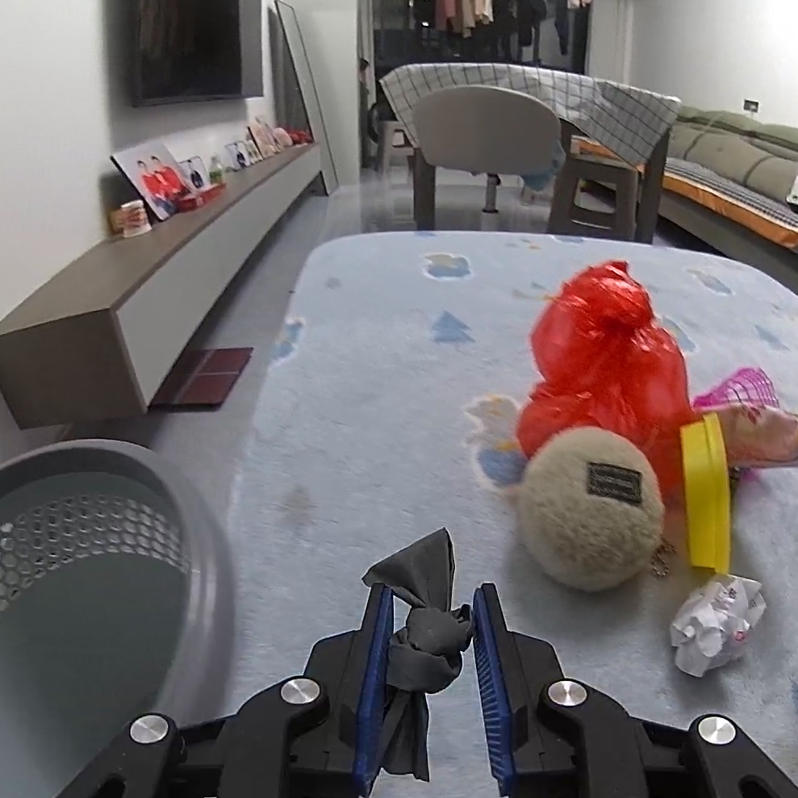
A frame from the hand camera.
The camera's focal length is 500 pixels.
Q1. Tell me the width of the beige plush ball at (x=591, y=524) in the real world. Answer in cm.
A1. The true width of the beige plush ball at (x=591, y=524) is 6.7 cm.

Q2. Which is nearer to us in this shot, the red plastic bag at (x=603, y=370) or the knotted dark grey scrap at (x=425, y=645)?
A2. Of the two, the red plastic bag at (x=603, y=370) and the knotted dark grey scrap at (x=425, y=645), the one nearest the camera is the knotted dark grey scrap.

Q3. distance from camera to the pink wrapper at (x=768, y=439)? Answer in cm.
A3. Along the camera's viewing axis, the pink wrapper at (x=768, y=439) is 20.7 cm out.

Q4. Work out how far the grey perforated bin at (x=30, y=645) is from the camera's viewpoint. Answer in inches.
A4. Along the camera's viewing axis, the grey perforated bin at (x=30, y=645) is 10.7 in out.

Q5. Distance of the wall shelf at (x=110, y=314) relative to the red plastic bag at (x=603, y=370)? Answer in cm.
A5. The wall shelf at (x=110, y=314) lies at a distance from the red plastic bag at (x=603, y=370) of about 70.7 cm.

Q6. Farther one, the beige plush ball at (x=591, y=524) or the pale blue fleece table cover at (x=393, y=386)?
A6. In terms of distance to the camera, between the beige plush ball at (x=591, y=524) and the pale blue fleece table cover at (x=393, y=386) the larger belongs to the pale blue fleece table cover.

